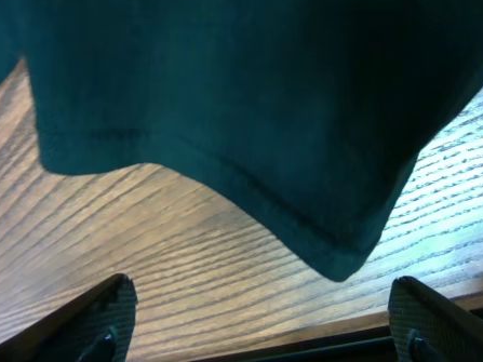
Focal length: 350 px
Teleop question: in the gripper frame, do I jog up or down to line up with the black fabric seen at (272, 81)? Up.
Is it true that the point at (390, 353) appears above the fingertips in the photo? No.
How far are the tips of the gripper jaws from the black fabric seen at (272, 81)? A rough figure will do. About 3 inches.
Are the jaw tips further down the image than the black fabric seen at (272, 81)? Yes.
